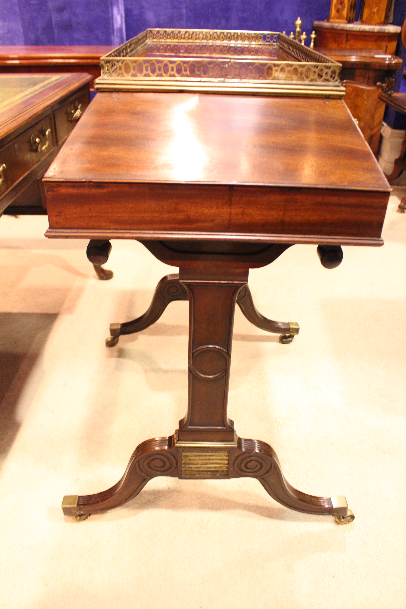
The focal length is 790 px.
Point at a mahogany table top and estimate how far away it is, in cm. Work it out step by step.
Location: (217, 170)
Endpoints: (52, 167), (383, 175)
Span in the image = sqrt((383 - 52)^2 + (175 - 167)^2) = 331 px
Physical span ≈ 57.2 cm
Distance from the camera = focal length * physical span / span in the image = 790 * 57.2 / 331 = 136.5 cm
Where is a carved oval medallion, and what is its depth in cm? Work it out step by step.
Location: (210, 362)
Endpoints: (191, 364), (229, 359)
Span in the image = sqrt((229 - 191)^2 + (364 - 359)^2) = 38 px
Physical span ≈ 7.9 cm
Distance from the camera = focal length * physical span / span in the image = 790 * 7.9 / 38 = 164.2 cm
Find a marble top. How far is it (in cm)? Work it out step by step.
Location: (357, 27)
Endpoints: (313, 24), (400, 30)
Span in the image = sqrt((400 - 313)^2 + (30 - 24)^2) = 87 px
Physical span ≈ 42.4 cm
Distance from the camera = focal length * physical span / span in the image = 790 * 42.4 / 87 = 385.0 cm
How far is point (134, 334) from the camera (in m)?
2.464
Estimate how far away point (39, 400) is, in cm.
215.4
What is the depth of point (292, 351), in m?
2.396
